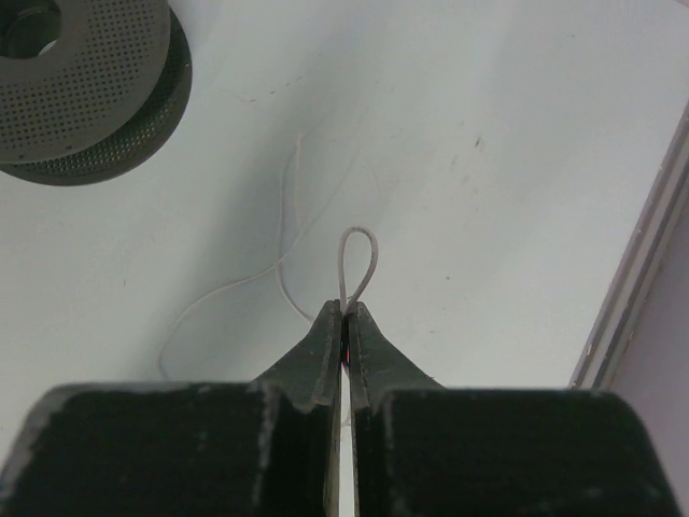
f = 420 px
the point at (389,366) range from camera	8.7 cm
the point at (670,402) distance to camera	35.9 cm
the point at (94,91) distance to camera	29.8 cm
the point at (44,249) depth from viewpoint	34.3 cm
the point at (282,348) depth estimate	36.3 cm
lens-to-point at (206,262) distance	36.0 cm
